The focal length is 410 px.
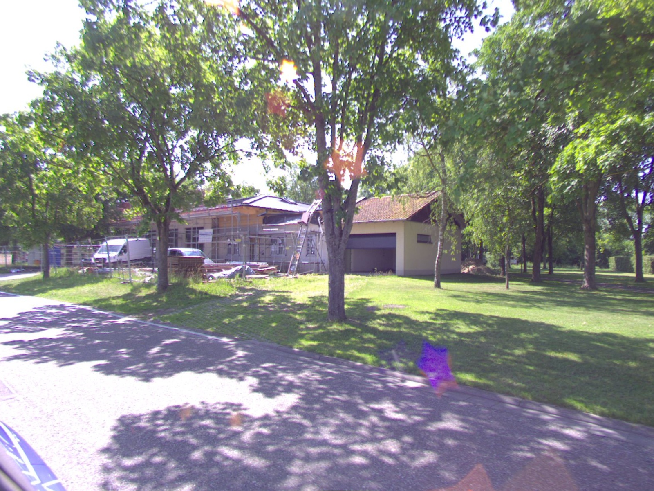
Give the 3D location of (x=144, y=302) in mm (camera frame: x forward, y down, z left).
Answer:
(12704, 1699, 5583)

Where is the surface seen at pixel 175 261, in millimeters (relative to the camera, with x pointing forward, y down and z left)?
(16754, 641, 6099)

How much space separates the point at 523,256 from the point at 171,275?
127 feet

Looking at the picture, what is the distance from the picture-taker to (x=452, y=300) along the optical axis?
1200 cm

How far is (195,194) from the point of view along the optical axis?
14099mm

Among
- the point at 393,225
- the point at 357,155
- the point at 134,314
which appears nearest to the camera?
the point at 357,155

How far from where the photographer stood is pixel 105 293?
15.4 metres

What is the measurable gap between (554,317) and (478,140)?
5526mm

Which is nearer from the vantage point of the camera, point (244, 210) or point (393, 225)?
point (393, 225)

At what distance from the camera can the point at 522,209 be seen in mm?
16669

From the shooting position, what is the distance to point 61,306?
12.3m

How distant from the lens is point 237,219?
1155 inches

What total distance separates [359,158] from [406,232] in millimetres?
15475

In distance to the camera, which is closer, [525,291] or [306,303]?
[306,303]

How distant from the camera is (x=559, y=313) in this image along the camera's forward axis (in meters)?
9.71

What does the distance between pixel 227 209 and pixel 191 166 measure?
16.7 meters

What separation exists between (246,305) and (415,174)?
9.70 m

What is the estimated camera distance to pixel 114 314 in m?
10.9

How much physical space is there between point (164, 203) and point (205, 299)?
156 inches

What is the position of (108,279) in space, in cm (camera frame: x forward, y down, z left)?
(1843, 147, 967)

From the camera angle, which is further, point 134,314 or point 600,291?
point 600,291

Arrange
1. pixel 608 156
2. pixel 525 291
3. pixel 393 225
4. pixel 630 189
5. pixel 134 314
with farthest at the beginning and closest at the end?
pixel 630 189, pixel 393 225, pixel 525 291, pixel 134 314, pixel 608 156

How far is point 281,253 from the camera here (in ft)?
101
